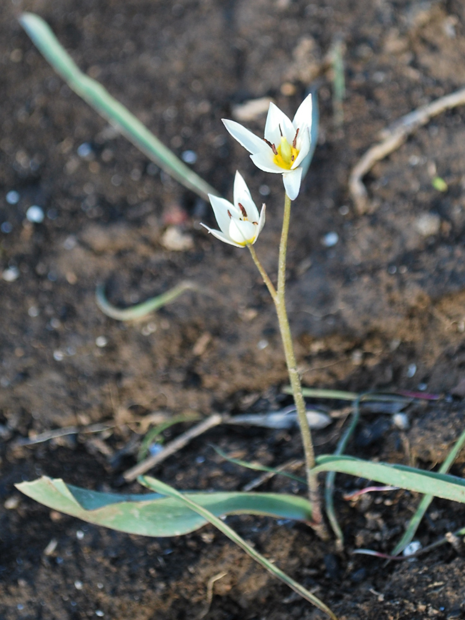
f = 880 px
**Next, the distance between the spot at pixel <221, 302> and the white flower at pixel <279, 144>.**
6.1 inches.

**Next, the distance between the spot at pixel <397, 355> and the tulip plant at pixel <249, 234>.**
5.7 inches.

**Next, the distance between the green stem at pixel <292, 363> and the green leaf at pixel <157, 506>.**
2.6 inches.

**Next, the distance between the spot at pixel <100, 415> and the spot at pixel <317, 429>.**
3.9 inches.

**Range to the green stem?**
10.8 inches.

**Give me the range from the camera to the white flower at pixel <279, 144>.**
10.3 inches.

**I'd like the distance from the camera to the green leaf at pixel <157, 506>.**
11.4 inches.

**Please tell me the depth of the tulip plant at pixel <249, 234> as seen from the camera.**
10.1 inches.

